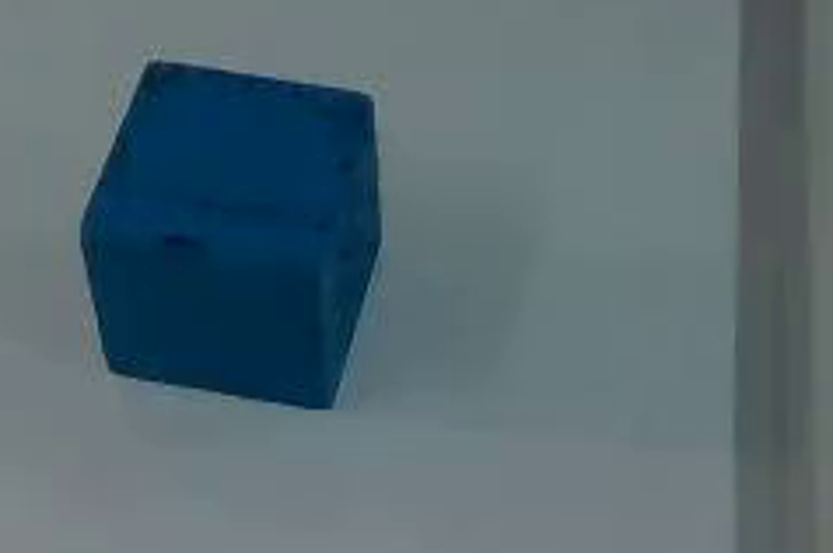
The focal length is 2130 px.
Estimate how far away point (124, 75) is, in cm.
52.6
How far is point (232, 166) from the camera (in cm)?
43.6
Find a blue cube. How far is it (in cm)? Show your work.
Position in the image: (232, 229)
Opposite edges: (204, 385), (258, 79)
Span in the image = √((258 − 204)² + (385 − 79)²) = 311 px
Physical span ≈ 6.7 cm
Depth = focal length × physical span ÷ span in the image = 2130 × 6.7 ÷ 311 = 45.9 cm
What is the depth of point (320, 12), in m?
0.540
